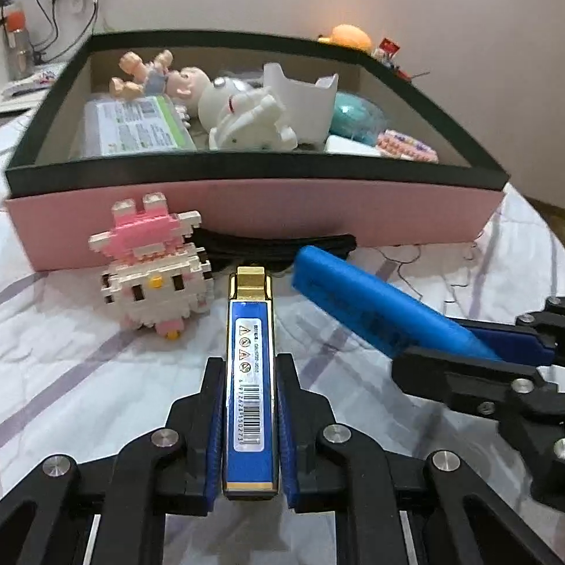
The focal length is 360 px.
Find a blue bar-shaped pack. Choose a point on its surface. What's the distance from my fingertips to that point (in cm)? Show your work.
Where the fingertips would meet: at (244, 369), depth ~ 13.1 cm
Blue bar-shaped pack: at (250, 381), depth ~ 10.2 cm
Forward = object depth - fingertip depth = 10.2 - 13.1 = -2.9 cm
Right of the fingertips ~ 0.2 cm
Down from the fingertips ~ -0.4 cm
Straight-line distance = sqrt(forward**2 + right**2 + down**2) = sqrt((-2.9)**2 + 0.2**2 + (-0.4)**2) = 2.9 cm
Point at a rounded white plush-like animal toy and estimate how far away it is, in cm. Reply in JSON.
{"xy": [248, 117], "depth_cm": 18.6}
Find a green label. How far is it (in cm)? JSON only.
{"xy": [137, 125], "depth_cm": 18.4}
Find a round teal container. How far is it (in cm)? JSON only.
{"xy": [353, 111], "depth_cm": 24.7}
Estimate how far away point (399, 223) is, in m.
0.185
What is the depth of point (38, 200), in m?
0.127
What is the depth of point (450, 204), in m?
0.181
